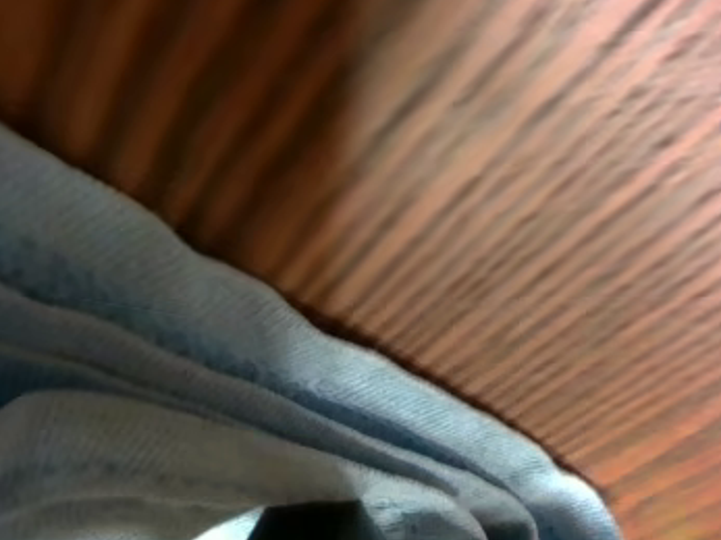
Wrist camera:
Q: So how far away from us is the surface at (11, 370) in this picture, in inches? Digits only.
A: 2.6
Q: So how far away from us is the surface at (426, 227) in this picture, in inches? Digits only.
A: 2.5
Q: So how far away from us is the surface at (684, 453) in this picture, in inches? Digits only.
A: 3.9
